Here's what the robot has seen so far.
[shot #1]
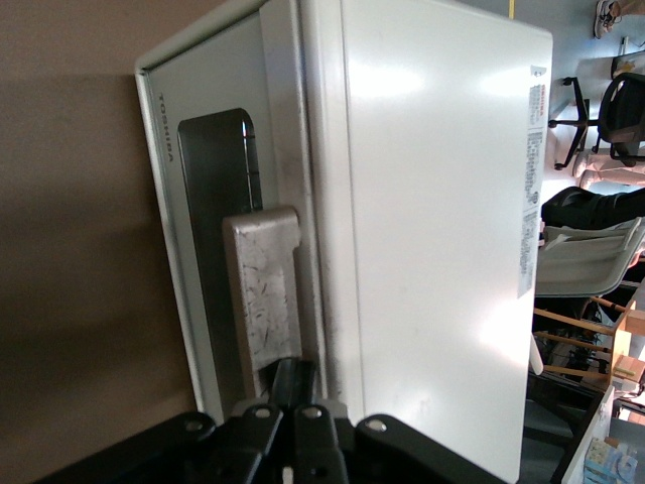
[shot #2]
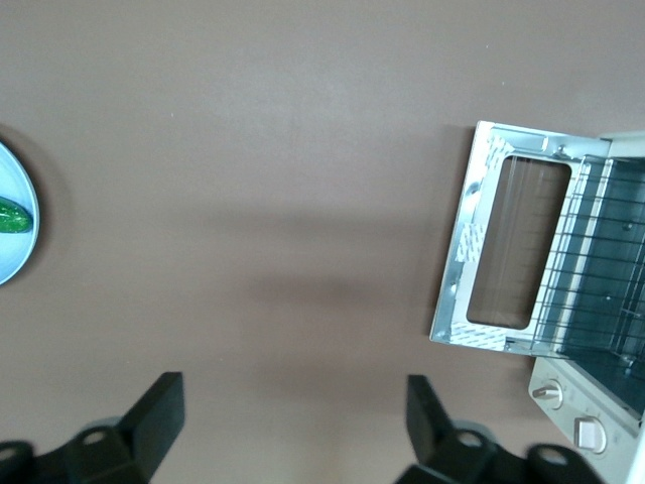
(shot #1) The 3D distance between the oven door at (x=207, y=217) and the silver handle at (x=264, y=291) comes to 10.1 centimeters.
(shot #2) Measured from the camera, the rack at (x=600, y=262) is 49.6 centimeters away.
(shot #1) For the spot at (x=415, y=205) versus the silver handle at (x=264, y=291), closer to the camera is the silver handle at (x=264, y=291).
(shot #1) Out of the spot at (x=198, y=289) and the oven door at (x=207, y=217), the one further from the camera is the spot at (x=198, y=289).
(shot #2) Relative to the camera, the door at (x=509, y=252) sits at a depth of 53.7 centimeters.
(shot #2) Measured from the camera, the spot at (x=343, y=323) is 55.0 centimeters away.
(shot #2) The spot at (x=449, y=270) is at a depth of 50.4 centimeters.
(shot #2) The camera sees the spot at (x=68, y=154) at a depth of 48.9 centimeters.
